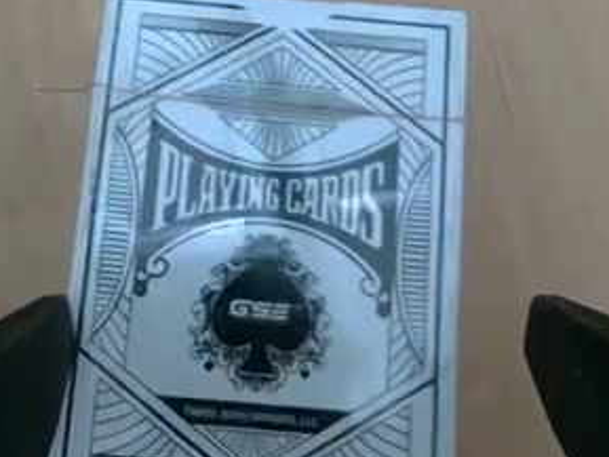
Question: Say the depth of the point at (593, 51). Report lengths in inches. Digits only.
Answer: 5.7

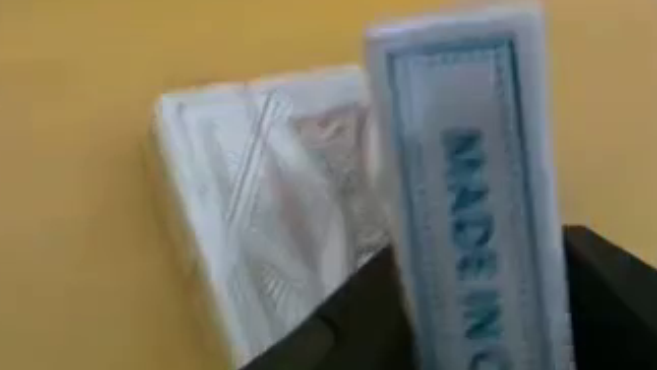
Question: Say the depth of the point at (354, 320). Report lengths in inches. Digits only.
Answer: 2.9

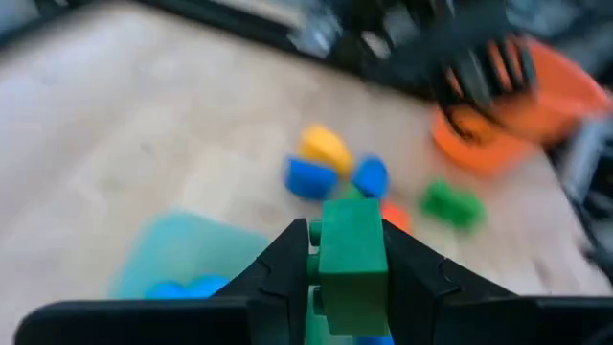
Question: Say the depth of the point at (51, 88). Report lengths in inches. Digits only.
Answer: 13.1

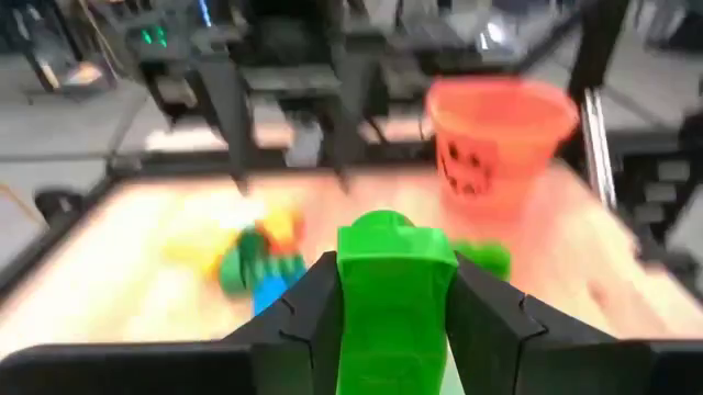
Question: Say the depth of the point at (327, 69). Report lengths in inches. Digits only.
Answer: 9.0

